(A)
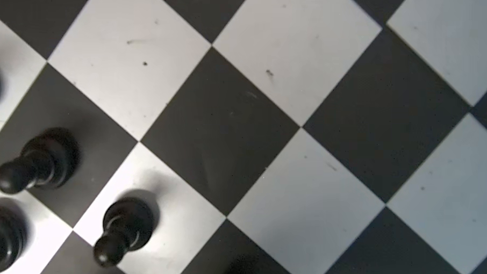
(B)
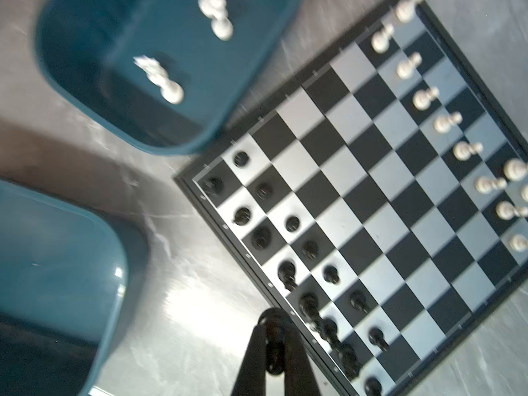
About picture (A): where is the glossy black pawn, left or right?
left
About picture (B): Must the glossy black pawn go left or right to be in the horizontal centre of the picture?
left
